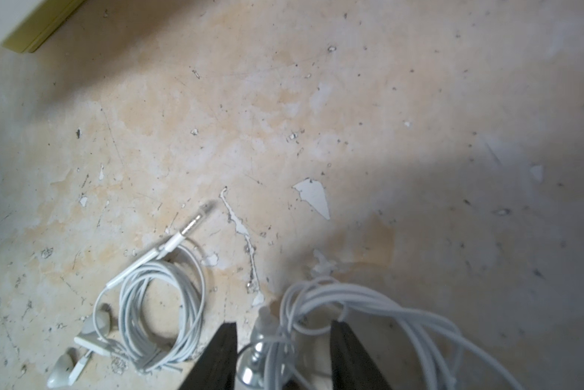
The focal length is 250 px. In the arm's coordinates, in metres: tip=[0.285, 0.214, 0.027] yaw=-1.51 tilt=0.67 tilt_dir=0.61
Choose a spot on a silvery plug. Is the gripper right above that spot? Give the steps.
Silvery plug: at (253, 371)
Spot straight below the gripper: (287, 325)
Gap right in the image ≈ -0.016 m
Gap up in the image ≈ -0.021 m
Image right, in the arm's axes = (cos(yaw), sin(yaw)) = (cos(-1.51), sin(-1.51)) = (0.061, -0.998)
Image up, in the arm's axes = (-sin(yaw), cos(yaw)) = (0.998, 0.061)
Move = gap right * image right + gap up * image up = -0.016 * (0.061, -0.998) + (-0.021) * (0.998, 0.061) = (-0.022, 0.015) m
Goal = tip + move = (0.285, 0.214) + (-0.022, 0.015) = (0.263, 0.229) m
Distance to move = sqrt((-0.022)^2 + 0.015^2) = 0.027 m
Lined up (within 0.02 m)? 0.027 >= 0.02, so no
